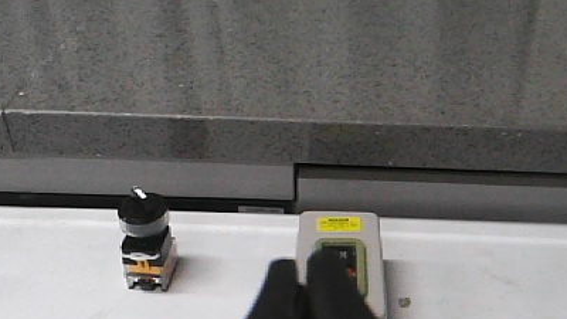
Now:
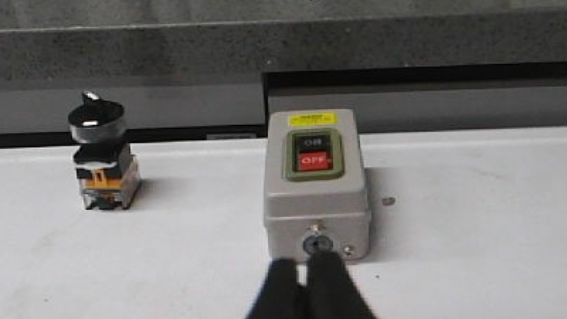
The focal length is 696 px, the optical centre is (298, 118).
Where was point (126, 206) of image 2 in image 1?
[165, 288]
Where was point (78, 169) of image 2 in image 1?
[124, 258]
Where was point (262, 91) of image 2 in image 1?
[293, 172]
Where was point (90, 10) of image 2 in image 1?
[136, 89]
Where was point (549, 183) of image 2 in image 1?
[553, 293]
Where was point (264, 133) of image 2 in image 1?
[292, 212]
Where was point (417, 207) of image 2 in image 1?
[431, 312]
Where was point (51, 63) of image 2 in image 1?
[100, 142]
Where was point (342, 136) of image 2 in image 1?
[366, 247]
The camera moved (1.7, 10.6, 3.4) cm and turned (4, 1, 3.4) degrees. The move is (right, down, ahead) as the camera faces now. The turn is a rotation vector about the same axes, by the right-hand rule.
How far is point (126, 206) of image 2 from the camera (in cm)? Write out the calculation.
In image 1: (165, 288)
Lens distortion: small
With the camera's turn undone = (165, 288) rotated by (-4, -1, -3.4) degrees = (162, 349)
Parallax in y = 349 − 206 = 143 px
Pixels from centre = 349 − 118 = 231 px
Depth = (focal length × move down − pixels from centre × move ahead) ÷ parallax = (696 × 10.6 − 231 × 3.4) ÷ 143 = (7377.6 − 785.4) ÷ 143 = 6592.2 ÷ 143 = 46.1 cm
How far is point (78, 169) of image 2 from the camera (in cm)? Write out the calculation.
In image 1: (124, 258)
Lens distortion: small
With the camera's turn undone = (124, 258) rotated by (-4, -1, -3.4) degrees = (118, 321)
Parallax in y = 321 − 169 = 152 px
Pixels from centre = 321 − 118 = 203 px
Depth = (focal length × move down − pixels from centre × move ahead) ÷ parallax = (696 × 10.6 − 203 × 3.4) ÷ 152 = (7377.6 − 690.2) ÷ 152 = 6687.4 ÷ 152 = 44.0 cm
